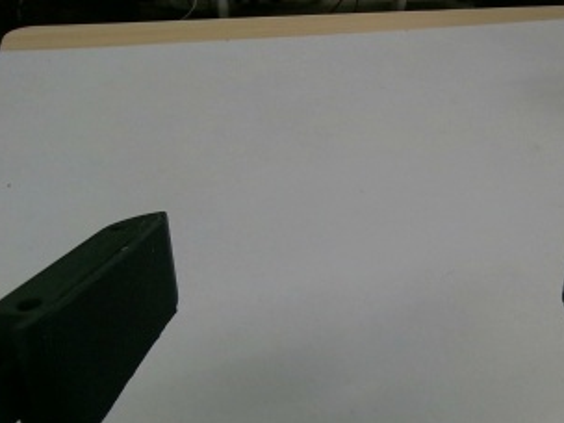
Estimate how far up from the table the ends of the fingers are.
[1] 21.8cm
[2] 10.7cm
2
